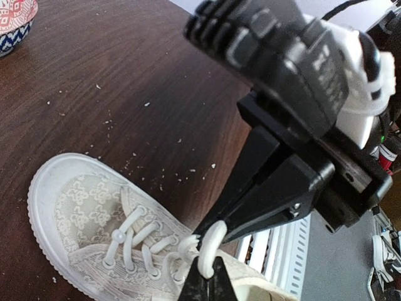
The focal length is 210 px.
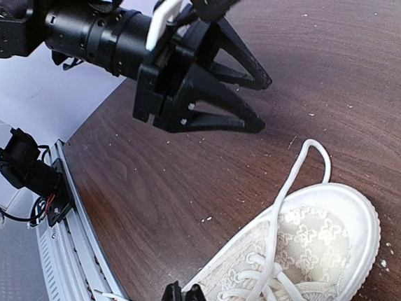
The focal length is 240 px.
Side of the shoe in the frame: right.
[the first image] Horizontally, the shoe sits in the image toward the left.
